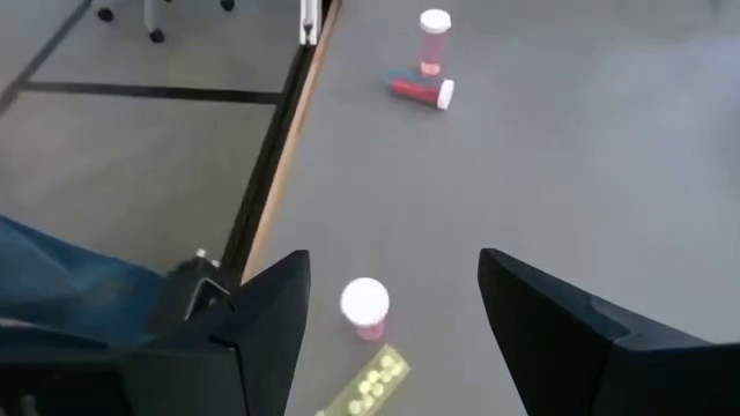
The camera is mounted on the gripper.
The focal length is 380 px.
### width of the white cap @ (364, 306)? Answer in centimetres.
2.7 cm

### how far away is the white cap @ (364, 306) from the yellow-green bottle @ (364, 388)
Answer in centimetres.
6.5 cm

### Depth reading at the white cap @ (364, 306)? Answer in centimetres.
20.4 cm

